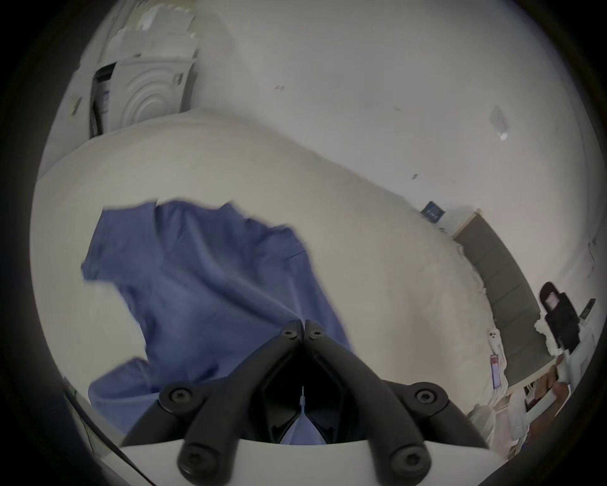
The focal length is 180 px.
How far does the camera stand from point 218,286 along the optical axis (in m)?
0.22

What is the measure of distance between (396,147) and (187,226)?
1.12 metres

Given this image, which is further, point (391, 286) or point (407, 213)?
point (407, 213)

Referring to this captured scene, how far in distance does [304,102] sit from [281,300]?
104.5 centimetres

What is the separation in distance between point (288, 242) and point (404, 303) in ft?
1.05

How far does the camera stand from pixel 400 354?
0.29 m

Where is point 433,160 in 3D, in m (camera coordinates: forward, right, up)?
(0.868, 0.829, 0.531)

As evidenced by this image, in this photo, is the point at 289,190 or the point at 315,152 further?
the point at 315,152

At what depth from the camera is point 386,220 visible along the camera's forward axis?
65.0cm

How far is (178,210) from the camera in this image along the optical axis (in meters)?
0.27

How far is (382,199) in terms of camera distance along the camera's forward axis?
81.9cm

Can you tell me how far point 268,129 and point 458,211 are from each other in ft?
4.82

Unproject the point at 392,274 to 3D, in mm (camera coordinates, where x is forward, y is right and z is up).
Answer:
(442, 239, -83)

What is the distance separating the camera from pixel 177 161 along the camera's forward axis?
376 millimetres

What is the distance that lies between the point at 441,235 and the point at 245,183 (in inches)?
45.98

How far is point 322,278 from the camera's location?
1.097 feet

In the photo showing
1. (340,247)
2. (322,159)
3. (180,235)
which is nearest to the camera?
(180,235)

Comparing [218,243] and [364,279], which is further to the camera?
[364,279]

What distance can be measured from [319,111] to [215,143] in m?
0.65

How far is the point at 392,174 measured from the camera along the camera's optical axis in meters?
1.00

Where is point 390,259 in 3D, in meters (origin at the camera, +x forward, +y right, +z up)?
(0.482, 0.253, -0.047)

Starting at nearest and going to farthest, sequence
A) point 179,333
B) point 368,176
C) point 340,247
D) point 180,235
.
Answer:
point 179,333 < point 180,235 < point 340,247 < point 368,176

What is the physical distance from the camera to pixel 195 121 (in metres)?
0.60
